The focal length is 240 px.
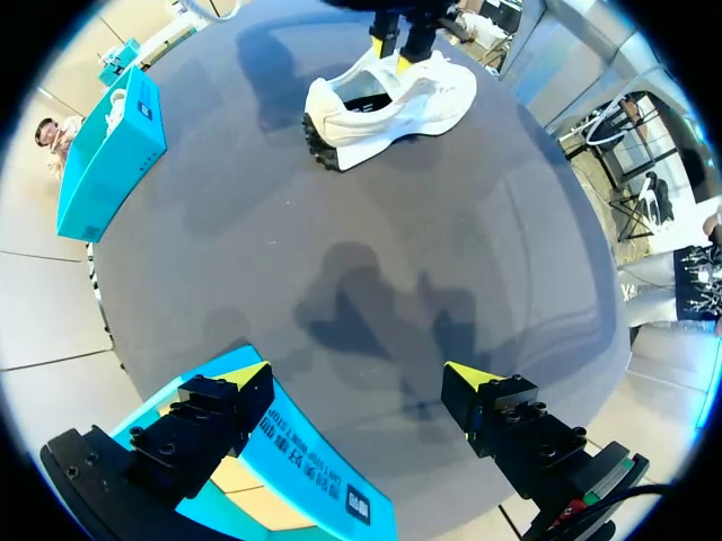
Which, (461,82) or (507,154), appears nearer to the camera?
(461,82)

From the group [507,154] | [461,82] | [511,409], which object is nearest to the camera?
[511,409]

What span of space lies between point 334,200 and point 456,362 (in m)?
0.264

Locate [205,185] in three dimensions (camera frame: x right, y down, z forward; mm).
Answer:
(-238, -141, 296)

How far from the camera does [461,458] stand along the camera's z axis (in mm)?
273

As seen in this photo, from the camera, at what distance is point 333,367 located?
0.926ft

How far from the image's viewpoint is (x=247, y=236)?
0.955 ft

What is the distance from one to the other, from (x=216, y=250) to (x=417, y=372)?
0.318 meters

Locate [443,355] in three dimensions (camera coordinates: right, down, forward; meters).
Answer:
(0.109, 0.103, 0.282)

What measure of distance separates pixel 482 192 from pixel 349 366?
11.77 inches

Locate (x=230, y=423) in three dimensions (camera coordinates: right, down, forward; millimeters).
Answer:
(-45, 52, 63)

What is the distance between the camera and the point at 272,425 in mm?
209

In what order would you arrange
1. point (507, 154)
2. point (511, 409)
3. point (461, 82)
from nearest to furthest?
1. point (511, 409)
2. point (461, 82)
3. point (507, 154)

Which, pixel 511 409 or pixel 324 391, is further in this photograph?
pixel 324 391

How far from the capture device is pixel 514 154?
0.295m

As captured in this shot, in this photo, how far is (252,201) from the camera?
0.294m

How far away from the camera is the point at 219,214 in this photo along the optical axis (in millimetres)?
293

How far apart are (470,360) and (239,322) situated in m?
0.313

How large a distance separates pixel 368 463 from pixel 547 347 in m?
0.332

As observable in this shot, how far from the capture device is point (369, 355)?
0.928 feet

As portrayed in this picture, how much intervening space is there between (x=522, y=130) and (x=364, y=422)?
0.549 meters

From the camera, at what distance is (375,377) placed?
0.281m

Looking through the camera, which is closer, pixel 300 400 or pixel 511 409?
pixel 511 409
